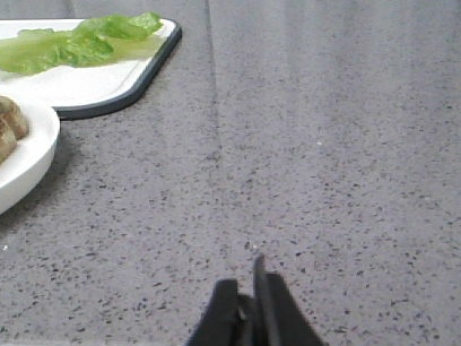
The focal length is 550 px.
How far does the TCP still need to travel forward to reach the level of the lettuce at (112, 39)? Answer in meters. 0.389 meters
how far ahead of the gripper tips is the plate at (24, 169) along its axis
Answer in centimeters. 16.4 centimeters
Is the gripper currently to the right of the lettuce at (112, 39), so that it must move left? yes
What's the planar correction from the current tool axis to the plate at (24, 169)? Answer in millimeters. left: 113 millimeters; down: 28 millimeters
